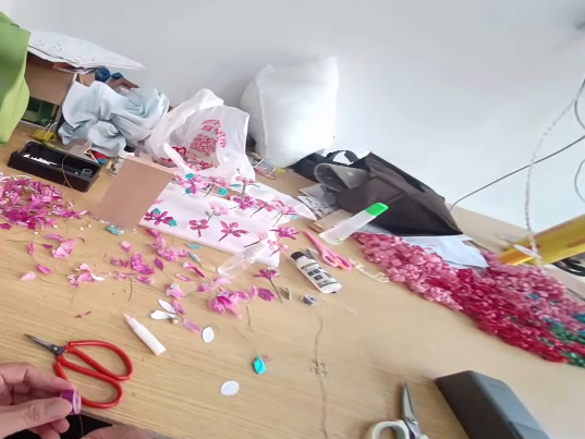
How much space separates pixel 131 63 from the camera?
0.749 m

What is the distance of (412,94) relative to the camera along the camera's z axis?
1.719 metres

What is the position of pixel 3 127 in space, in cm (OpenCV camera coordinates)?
(-46.6, -23.0, 47.1)

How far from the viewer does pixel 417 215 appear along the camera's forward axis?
1085mm

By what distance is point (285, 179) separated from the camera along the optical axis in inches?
46.83

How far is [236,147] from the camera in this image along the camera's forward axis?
77.9 centimetres

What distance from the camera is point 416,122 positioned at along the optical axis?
5.732 feet

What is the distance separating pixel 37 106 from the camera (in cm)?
62.0

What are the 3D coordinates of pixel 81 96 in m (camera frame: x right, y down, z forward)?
(-0.393, -0.355, 0.629)

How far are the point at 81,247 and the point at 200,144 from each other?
564mm

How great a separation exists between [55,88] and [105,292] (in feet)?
1.908

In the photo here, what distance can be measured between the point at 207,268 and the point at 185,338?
174 millimetres

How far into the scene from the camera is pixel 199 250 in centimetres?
59.3

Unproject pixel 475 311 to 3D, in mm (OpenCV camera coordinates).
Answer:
(307, 236, 950)

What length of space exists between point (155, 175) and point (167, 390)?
344 millimetres

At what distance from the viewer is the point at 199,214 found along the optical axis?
61.2 cm

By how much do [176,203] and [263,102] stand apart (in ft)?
2.371

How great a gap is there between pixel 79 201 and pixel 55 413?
16.28 inches
